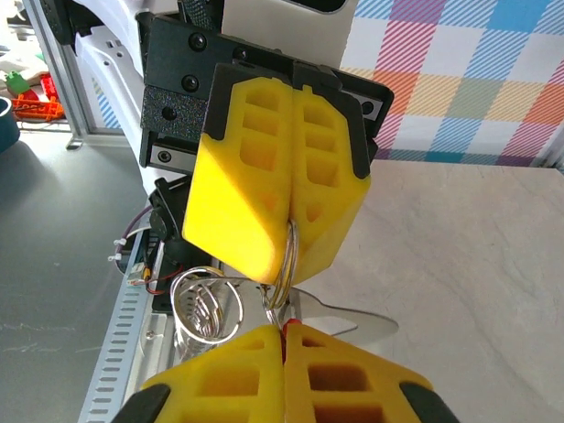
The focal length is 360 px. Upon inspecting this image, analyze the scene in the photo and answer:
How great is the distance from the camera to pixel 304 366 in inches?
2.75

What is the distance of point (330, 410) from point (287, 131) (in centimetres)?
7.2

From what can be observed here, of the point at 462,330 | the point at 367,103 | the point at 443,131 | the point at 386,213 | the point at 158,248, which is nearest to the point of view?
the point at 367,103

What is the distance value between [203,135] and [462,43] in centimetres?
70.8

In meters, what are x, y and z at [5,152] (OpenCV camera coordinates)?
(-0.510, -0.109, 0.649)

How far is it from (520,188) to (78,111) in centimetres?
88.4

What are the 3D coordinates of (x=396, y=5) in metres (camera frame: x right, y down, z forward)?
(0.190, -0.340, 0.592)

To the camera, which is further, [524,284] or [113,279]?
[524,284]

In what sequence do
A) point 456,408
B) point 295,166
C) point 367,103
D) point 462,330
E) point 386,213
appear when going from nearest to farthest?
1. point 295,166
2. point 367,103
3. point 456,408
4. point 462,330
5. point 386,213

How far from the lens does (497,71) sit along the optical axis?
68.5cm

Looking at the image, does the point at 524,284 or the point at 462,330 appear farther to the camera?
the point at 524,284

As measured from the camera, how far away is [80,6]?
1.228 feet

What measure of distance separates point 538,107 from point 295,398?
0.90m

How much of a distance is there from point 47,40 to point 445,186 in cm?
75.6

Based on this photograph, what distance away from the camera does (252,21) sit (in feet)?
0.44

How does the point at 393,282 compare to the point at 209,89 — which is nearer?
the point at 209,89

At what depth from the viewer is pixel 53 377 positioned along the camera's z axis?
395 mm

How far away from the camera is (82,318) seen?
1.466 feet

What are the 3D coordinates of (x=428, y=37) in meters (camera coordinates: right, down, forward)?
(0.257, -0.307, 0.631)

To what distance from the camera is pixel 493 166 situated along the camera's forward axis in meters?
0.78

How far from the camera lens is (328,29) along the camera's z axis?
0.439 feet

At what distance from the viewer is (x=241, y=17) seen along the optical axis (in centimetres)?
13.3

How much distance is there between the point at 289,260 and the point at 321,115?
55 millimetres
